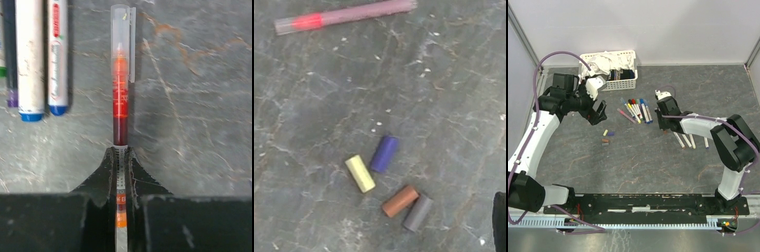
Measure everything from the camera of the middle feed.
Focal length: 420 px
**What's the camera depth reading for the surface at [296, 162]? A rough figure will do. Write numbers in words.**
Thirty-six centimetres

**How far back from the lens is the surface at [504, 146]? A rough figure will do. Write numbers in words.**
Thirty-six centimetres

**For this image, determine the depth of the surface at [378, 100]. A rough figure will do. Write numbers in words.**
Thirty-six centimetres

